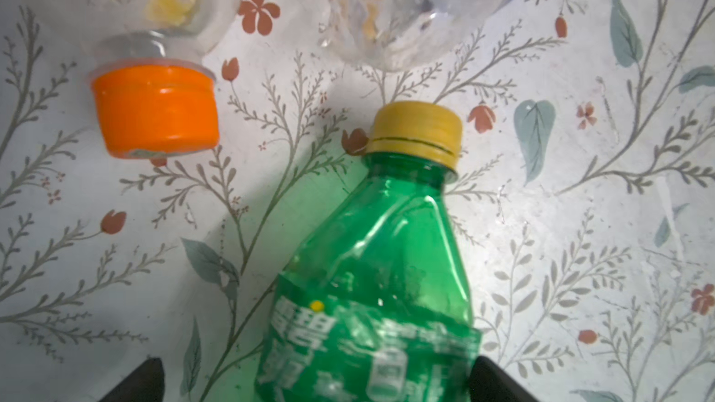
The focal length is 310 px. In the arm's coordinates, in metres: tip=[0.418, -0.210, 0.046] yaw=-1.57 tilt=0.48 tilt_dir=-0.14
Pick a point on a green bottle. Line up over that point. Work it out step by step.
Green bottle: pixel (371, 343)
Where the gripper would land: (312, 378)
Error right in the image ≈ 0.014 m
Error up in the image ≈ 0.015 m
Image right, in the arm's axes = (cos(yaw), sin(yaw)) = (cos(-1.57), sin(-1.57)) = (0.001, -1.000)
Image up, in the arm's axes = (-sin(yaw), cos(yaw)) = (1.000, 0.001)
Move = error right · image right + error up · image up = 0.014 · (0.001, -1.000) + 0.015 · (1.000, 0.001) = (0.015, -0.014) m
New position = tip + move = (0.418, -0.210) + (0.015, -0.014) = (0.433, -0.224) m
Length of the move = √(0.015² + (-0.014)²) = 0.021 m
Already lined up (within 0.02 m)? 0.021 ≥ 0.02, so no
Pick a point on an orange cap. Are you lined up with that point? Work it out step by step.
Orange cap: pixel (156, 104)
Where the gripper would land: (312, 378)
Error right in the image ≈ -0.040 m
Error up in the image ≈ 0.073 m
Image right, in the arm's axes = (cos(yaw), sin(yaw)) = (cos(-1.57), sin(-1.57)) = (0.001, -1.000)
Image up, in the arm's axes = (-sin(yaw), cos(yaw)) = (1.000, 0.001)
Move = error right · image right + error up · image up = -0.040 · (0.001, -1.000) + 0.073 · (1.000, 0.001) = (0.073, 0.040) m
New position = tip + move = (0.418, -0.210) + (0.073, 0.040) = (0.491, -0.170) m
Length of the move = √(0.073² + 0.040²) = 0.083 m
Lined up (within 0.02 m)? 0.083 ≥ 0.02, so no
